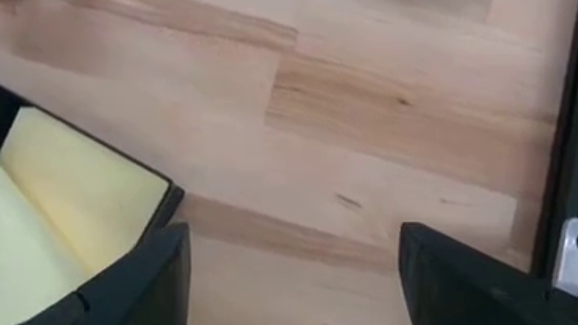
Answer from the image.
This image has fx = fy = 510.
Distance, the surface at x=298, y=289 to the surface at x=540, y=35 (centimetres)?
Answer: Estimated: 19.2 cm.
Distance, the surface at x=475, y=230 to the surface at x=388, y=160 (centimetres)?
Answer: Estimated: 5.7 cm.
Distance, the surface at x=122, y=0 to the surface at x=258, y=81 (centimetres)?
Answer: Estimated: 8.6 cm.
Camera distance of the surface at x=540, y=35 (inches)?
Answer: The camera is 11.4 in from the surface at x=540, y=35.
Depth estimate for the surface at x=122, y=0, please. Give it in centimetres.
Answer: That's 27.2 cm.
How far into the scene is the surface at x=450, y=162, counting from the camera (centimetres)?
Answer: Estimated at 27.6 cm.
